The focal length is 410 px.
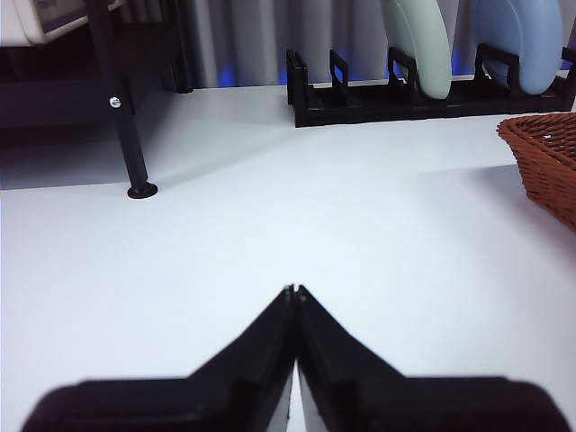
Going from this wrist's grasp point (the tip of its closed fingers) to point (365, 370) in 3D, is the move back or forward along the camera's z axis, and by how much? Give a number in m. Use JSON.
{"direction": "back", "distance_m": 0.052}

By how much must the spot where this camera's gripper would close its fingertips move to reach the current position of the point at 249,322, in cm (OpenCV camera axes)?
(-2.9, 4.1, 13.1)

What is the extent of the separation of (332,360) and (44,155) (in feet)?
1.701

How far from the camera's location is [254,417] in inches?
2.72

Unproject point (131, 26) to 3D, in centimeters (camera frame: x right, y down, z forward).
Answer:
(-24.4, -28.5, 61.5)

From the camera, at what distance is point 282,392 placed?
0.100m

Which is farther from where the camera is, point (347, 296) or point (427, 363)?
point (347, 296)

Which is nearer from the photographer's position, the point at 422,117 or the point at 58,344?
the point at 58,344

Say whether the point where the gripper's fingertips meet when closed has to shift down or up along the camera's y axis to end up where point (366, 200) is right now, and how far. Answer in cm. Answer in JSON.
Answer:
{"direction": "up", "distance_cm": 4.3}

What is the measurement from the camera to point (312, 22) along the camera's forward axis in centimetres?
71.6

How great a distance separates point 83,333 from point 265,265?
0.420ft

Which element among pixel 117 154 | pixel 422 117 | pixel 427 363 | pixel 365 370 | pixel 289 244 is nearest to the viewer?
pixel 365 370

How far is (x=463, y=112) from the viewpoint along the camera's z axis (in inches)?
22.88

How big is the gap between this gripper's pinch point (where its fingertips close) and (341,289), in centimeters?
16.1

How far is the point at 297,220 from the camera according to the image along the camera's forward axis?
36.3cm

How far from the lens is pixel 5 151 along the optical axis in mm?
499

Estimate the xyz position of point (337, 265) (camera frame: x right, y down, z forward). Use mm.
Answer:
(33, 38, 310)

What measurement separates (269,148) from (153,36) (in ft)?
0.731

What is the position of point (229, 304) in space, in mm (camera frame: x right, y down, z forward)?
(-44, 60, 277)

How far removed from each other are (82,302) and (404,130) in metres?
0.425

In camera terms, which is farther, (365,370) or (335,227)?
(335,227)

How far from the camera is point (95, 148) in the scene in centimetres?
50.6

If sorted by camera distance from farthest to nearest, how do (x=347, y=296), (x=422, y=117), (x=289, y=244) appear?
(x=422, y=117), (x=289, y=244), (x=347, y=296)

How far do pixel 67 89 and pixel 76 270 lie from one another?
0.486ft

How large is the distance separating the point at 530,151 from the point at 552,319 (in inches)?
5.69

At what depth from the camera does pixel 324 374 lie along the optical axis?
0.260 ft

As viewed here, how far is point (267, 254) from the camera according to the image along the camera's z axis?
323 millimetres
